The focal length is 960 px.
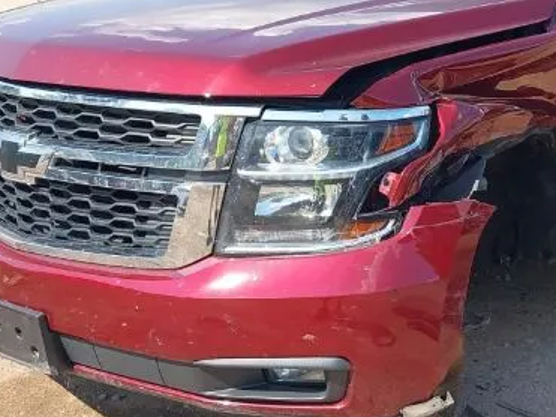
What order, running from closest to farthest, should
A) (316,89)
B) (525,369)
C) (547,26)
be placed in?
(316,89) < (547,26) < (525,369)

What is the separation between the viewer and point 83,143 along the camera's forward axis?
2663 mm

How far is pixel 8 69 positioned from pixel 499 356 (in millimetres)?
2089

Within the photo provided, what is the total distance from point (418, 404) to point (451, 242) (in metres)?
0.44

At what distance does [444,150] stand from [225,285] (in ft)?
2.19

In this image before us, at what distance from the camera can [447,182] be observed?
2.57 metres

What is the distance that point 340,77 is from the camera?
242 cm

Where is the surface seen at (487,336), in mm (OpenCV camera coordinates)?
(849, 521, 3864)

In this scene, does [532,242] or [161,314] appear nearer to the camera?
[161,314]

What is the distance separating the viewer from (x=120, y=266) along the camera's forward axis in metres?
2.64

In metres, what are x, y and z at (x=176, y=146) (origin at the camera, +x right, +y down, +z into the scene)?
(-0.26, -0.16, 2.52)

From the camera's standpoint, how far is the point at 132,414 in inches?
137

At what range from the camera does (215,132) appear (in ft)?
8.03

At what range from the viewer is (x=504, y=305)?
4141 mm

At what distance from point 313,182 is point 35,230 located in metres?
0.90

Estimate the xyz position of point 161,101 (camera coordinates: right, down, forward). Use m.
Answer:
(-0.29, -0.27, 2.51)

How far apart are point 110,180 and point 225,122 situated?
382 millimetres

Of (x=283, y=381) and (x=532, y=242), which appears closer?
(x=283, y=381)

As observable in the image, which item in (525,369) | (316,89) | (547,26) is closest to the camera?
(316,89)

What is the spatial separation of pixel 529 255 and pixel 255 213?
4.62ft

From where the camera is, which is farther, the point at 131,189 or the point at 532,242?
the point at 532,242

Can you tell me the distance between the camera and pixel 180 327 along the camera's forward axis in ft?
8.25

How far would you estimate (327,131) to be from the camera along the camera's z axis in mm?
2415
